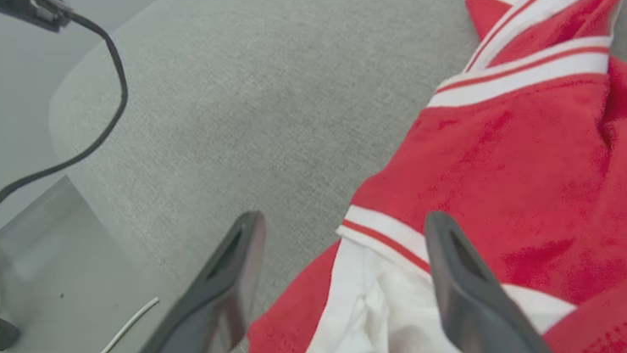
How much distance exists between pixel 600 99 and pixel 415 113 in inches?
3.96

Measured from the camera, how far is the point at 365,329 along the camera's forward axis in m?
0.144

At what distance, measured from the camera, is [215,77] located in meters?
0.347

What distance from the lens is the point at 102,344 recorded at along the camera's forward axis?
0.679 m

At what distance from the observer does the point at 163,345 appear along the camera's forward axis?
71 millimetres

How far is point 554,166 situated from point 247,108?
0.214m

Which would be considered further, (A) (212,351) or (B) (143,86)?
(B) (143,86)

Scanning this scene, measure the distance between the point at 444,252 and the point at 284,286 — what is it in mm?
142

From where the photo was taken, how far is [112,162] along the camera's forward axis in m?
0.349

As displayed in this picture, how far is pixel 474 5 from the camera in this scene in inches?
10.25

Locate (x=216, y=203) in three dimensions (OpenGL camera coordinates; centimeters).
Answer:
(-6.2, -1.7, -27.2)

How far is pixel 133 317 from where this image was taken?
69.5 centimetres

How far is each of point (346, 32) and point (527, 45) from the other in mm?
151

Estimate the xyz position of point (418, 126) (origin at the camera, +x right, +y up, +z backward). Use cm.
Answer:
(5.5, 2.6, -21.6)

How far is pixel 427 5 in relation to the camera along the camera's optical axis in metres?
0.304

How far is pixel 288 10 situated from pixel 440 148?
0.237 meters

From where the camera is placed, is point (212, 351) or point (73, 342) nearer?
point (212, 351)

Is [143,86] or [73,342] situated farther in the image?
[73,342]

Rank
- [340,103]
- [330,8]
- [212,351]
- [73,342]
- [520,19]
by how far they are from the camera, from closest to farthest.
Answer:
[212,351], [520,19], [340,103], [330,8], [73,342]

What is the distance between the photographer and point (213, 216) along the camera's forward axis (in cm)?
26.7

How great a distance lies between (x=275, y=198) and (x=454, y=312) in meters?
0.178

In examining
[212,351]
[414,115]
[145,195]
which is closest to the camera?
[212,351]

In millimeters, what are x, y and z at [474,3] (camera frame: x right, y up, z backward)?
(101, 109, -260)
